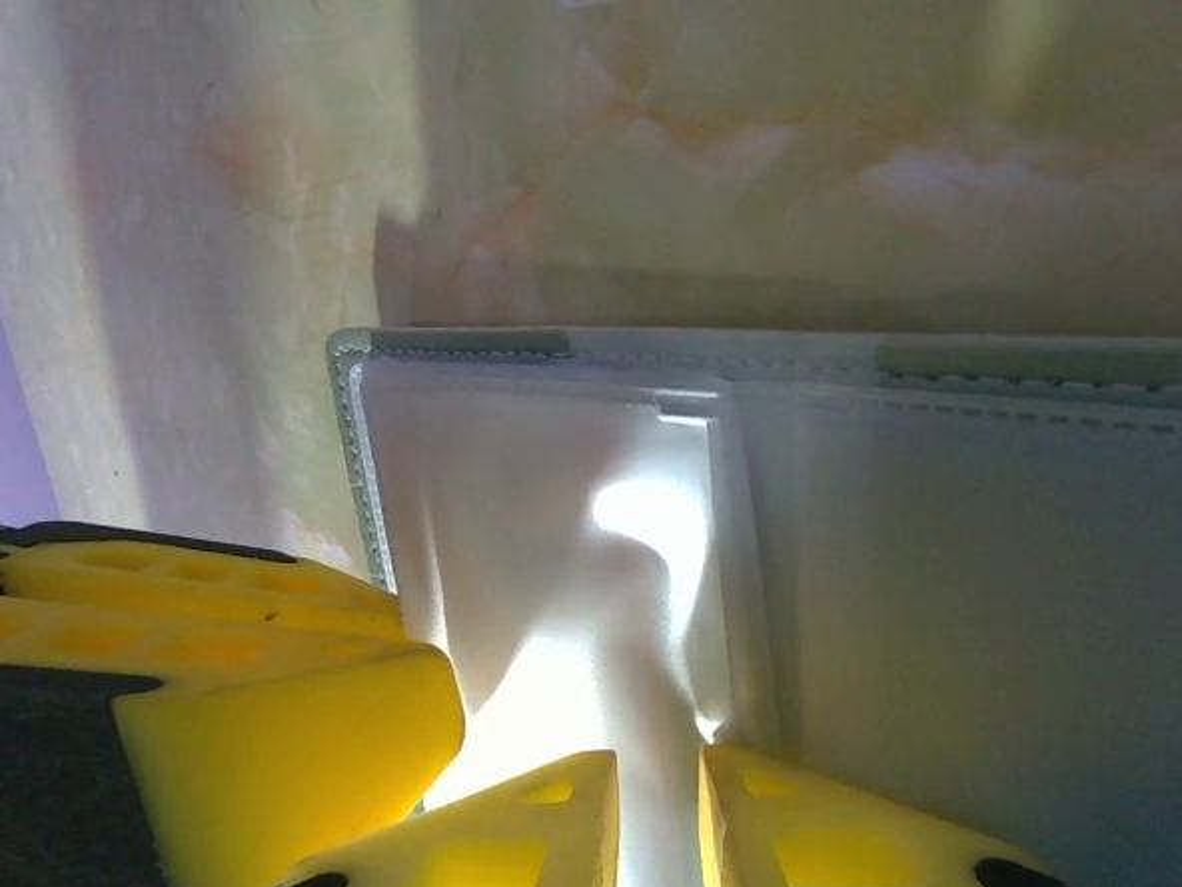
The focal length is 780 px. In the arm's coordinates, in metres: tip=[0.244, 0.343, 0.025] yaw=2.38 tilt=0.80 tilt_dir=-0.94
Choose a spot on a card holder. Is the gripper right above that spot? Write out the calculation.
Card holder: pixel (1039, 602)
Going straight down, the gripper lands at: (699, 757)
Error right in the image ≈ 0.035 m
Error up in the image ≈ 0.032 m
Image right, in the arm's axes = (cos(yaw), sin(yaw)) = (cos(2.38), sin(2.38)) = (-0.724, 0.690)
Image up, in the arm's axes = (-sin(yaw), cos(yaw)) = (-0.690, -0.724)
Move = error right × image right + error up × image up = 0.035 × (-0.724, 0.690) + 0.032 × (-0.690, -0.724) = (-0.047, 0.001) m
Target = tip + move = (0.244, 0.343) + (-0.047, 0.001) = (0.197, 0.344) m
Distance to move = √((-0.047)² + 0.001²) = 0.047 m
Lined up (within 0.02 m)? 0.047 ≥ 0.02, so no
